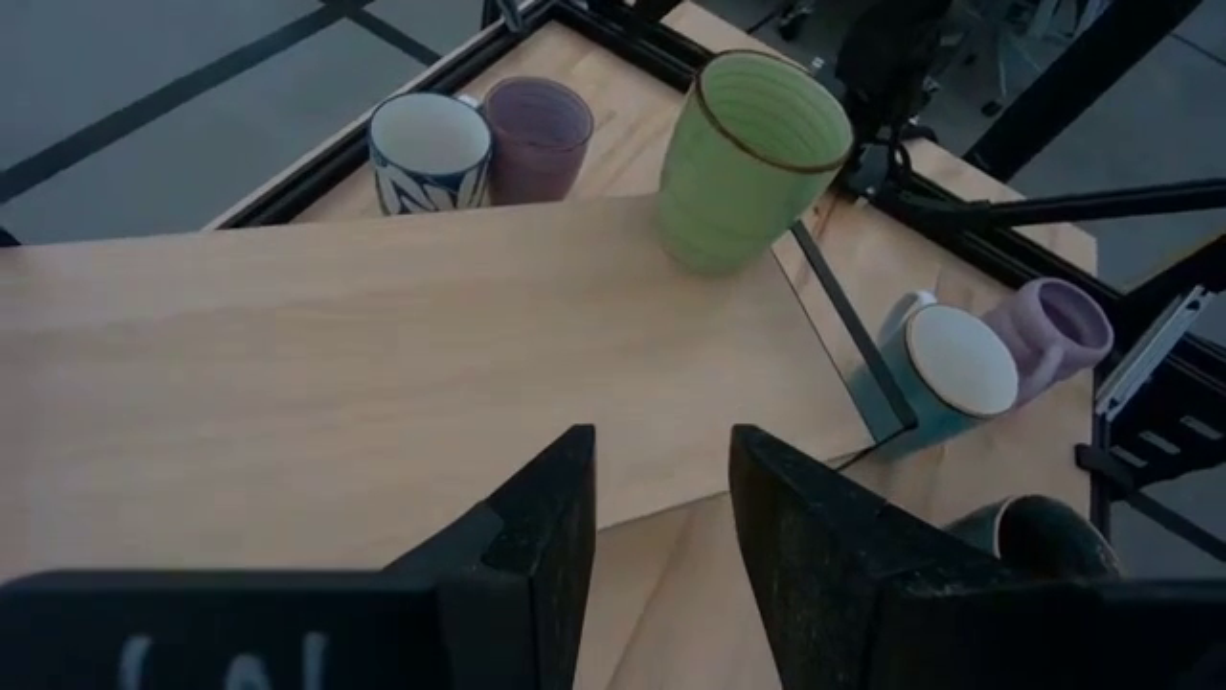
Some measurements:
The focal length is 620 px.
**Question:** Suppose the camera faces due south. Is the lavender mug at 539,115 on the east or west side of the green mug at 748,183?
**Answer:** east

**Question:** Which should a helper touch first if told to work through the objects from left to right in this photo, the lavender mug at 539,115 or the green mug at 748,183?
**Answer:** the lavender mug

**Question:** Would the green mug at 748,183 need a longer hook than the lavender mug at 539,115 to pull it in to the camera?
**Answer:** no

